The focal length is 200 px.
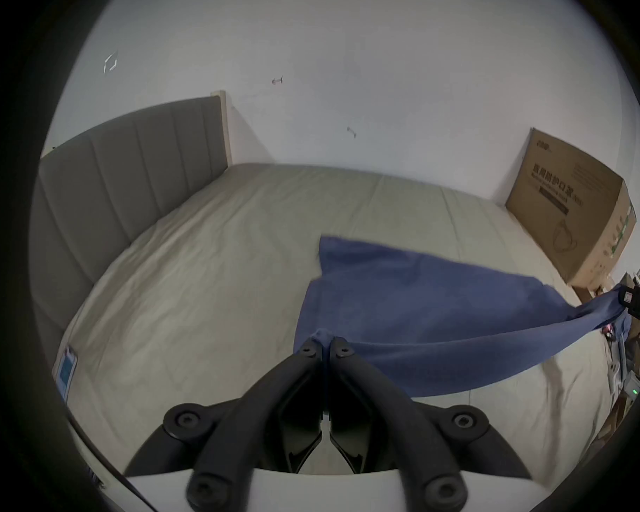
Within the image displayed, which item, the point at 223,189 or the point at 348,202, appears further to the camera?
the point at 223,189

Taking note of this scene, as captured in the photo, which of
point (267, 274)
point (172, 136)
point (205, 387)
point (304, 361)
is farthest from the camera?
point (172, 136)

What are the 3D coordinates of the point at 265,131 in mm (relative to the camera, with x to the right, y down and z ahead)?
(-255, -574, 783)

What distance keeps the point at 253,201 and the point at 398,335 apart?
515 mm

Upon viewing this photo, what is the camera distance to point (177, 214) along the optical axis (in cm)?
51.3

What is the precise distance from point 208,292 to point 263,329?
0.129 m

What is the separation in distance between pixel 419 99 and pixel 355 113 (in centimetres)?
28.2

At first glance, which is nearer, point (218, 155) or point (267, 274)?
point (267, 274)

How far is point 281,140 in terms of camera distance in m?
0.807

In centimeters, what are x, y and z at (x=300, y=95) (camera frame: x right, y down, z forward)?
(-8.8, -67.5, 65.6)

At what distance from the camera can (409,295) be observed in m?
0.316

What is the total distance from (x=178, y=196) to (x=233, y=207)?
0.263 metres

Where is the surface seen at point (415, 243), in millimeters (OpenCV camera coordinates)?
(228, -30, 438)

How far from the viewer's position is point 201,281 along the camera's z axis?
0.330 meters

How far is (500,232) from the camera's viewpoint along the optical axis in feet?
1.723

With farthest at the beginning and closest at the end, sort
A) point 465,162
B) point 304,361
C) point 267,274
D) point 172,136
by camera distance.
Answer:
point 465,162
point 172,136
point 267,274
point 304,361

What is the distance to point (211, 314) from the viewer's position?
0.282 metres

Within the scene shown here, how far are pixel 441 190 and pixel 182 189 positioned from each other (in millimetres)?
1042

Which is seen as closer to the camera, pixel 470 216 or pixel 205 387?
pixel 205 387

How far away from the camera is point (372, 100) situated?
630 mm

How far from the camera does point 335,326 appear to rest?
274mm

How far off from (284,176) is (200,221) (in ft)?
1.243

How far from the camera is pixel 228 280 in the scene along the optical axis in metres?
0.337
